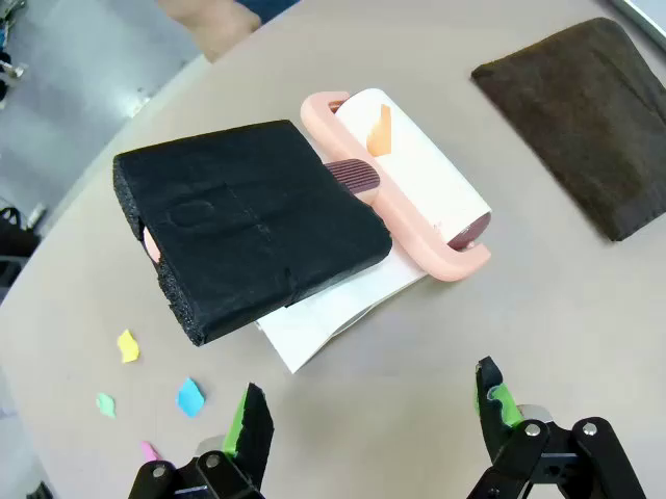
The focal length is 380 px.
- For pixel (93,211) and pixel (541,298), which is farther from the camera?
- pixel (93,211)
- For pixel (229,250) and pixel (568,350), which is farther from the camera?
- pixel (568,350)
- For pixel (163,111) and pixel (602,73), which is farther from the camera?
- pixel (163,111)
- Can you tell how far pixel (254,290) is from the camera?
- 0.122 m
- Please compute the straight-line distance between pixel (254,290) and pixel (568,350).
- 0.208 m
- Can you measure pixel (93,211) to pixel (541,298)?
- 0.372 m
